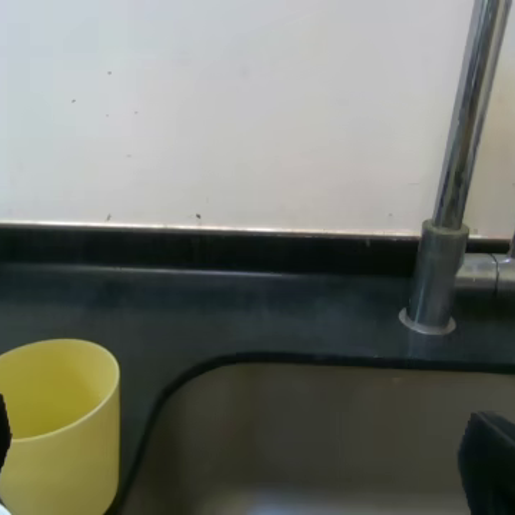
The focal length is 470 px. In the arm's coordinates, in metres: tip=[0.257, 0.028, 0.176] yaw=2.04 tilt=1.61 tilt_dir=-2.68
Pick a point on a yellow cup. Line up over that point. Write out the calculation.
Yellow cup: pixel (53, 378)
Where the gripper would land: below the picture
Error right in the picture ~ -0.108 m
Error up in the picture ~ 0.132 m
Picture right, in the arm's axes = (cos(yaw), sin(yaw)) = (cos(2.04), sin(2.04)) = (-0.452, 0.892)
Picture up, in the arm's axes = (-sin(yaw), cos(yaw)) = (-0.892, -0.452)
Move = error right * picture right + error up * picture up = -0.108 * (-0.452, 0.892) + 0.132 * (-0.892, -0.452) = (-0.069, -0.156) m
Target = tip + move = (0.257, 0.028) + (-0.069, -0.156) = (0.188, -0.128) m
Distance to move = sqrt((-0.069)**2 + (-0.156)**2) = 0.171 m
Lined up to begin with (within 0.02 m)? 0.171 >= 0.02, so no
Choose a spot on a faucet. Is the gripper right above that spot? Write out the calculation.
Faucet: pixel (451, 271)
Where the gripper would land: below the picture
Error right in the picture ~ 0.174 m
Error up in the picture ~ 0.279 m
Picture right, in the arm's axes = (cos(yaw), sin(yaw)) = (cos(2.04), sin(2.04)) = (-0.452, 0.892)
Picture up, in the arm's axes = (-sin(yaw), cos(yaw)) = (-0.892, -0.452)
Move = error right * picture right + error up * picture up = 0.174 * (-0.452, 0.892) + 0.279 * (-0.892, -0.452) = (-0.328, 0.029) m
Target = tip + move = (0.257, 0.028) + (-0.328, 0.029) = (-0.071, 0.057) m
Distance to move = sqrt((-0.328)**2 + 0.029**2) = 0.329 m
Lined up (within 0.02 m)? 0.329 >= 0.02, so no
